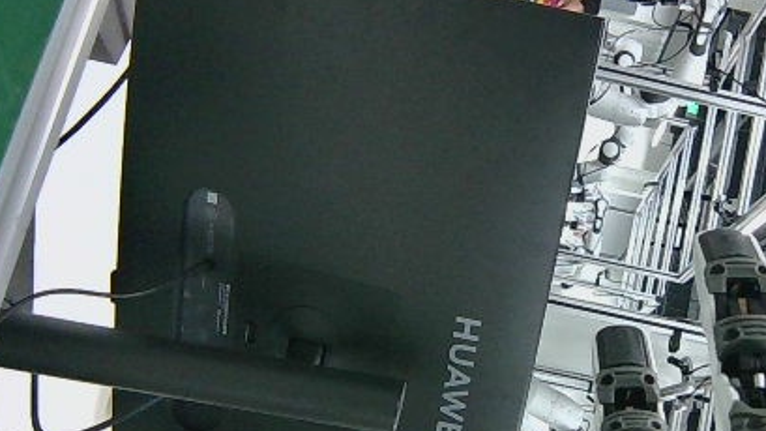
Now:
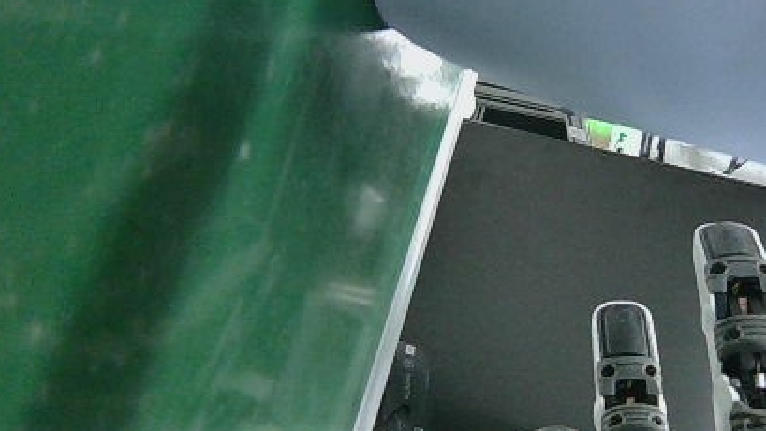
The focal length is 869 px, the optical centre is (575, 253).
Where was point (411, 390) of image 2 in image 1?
[214, 243]
